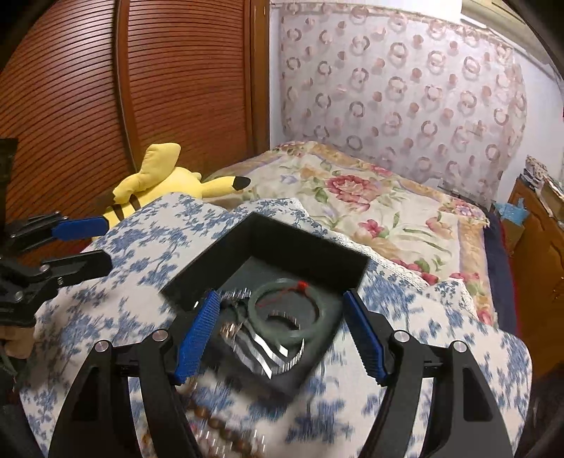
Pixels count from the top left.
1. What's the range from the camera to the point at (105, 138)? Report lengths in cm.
54.6 cm.
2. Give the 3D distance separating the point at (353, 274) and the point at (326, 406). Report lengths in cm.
11.9 cm.
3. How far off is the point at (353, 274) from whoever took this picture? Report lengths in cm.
18.8 cm.
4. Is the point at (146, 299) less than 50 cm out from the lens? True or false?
True.
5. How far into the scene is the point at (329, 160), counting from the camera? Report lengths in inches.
46.5 in.
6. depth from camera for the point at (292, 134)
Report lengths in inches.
81.0 in.
